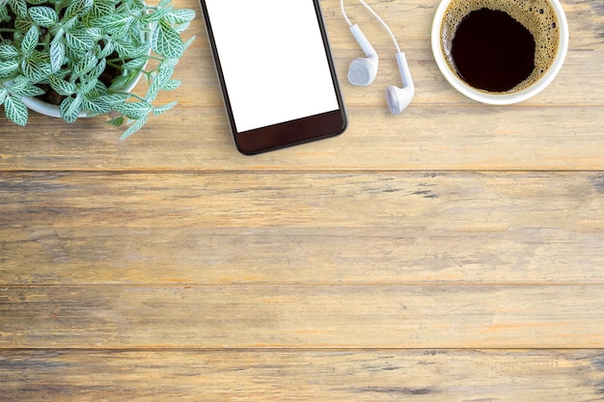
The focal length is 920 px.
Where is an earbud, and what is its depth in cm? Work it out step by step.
Position in the image: (402, 93)
Opposite edges: (397, 114), (404, 54)
Span in pixels = √((404 - 397)² + (114 - 54)²) = 60 px
True span ≈ 3.6 cm
Depth = focal length · true span / span in pixels = 920 · 3.6 / 60 = 55.2 cm
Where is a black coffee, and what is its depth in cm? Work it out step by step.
Position in the image: (493, 50)
Opposite edges: (461, 22), (525, 79)
Span in pixels = √((525 - 461)² + (79 - 22)²) = 86 px
True span ≈ 5.2 cm
Depth = focal length · true span / span in pixels = 920 · 5.2 / 86 = 55.6 cm
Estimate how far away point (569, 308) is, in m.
0.575
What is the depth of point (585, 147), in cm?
56.7
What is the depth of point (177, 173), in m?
0.563
